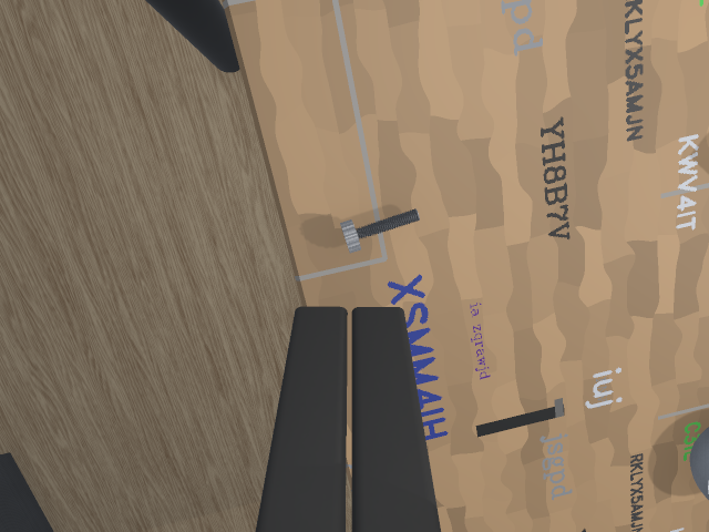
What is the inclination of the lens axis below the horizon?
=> 74 deg.
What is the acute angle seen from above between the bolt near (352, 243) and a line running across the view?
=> 17 deg.
